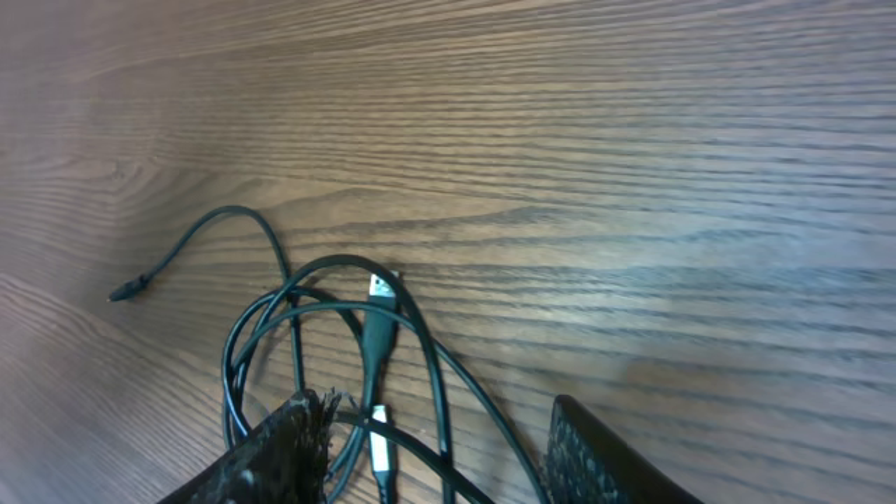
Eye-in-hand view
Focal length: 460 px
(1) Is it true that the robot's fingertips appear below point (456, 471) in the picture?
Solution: no
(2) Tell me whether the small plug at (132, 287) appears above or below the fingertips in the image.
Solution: above
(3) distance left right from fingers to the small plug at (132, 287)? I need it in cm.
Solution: 22.5 cm to the left
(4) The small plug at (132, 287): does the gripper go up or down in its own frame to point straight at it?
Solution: down
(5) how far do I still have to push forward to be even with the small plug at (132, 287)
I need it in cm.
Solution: 20.9 cm
